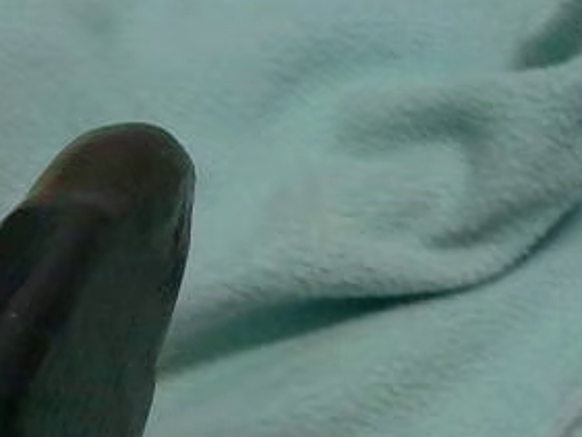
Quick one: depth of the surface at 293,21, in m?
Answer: 0.259 metres
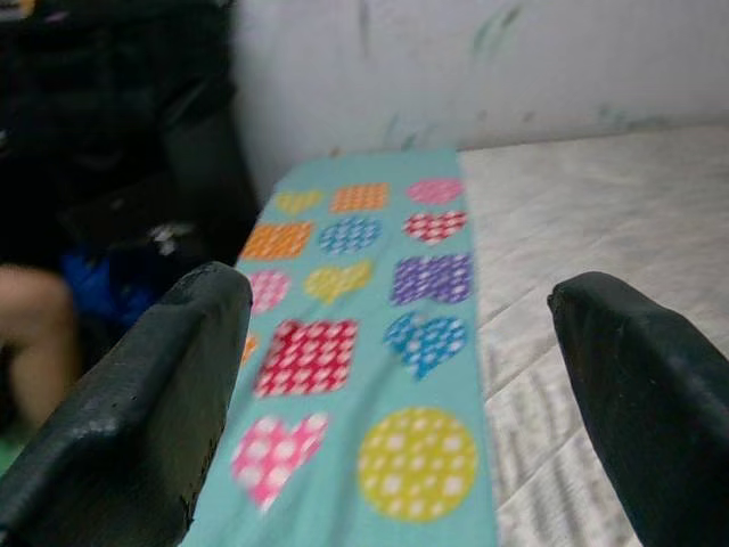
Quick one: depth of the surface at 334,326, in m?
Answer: 0.732 metres
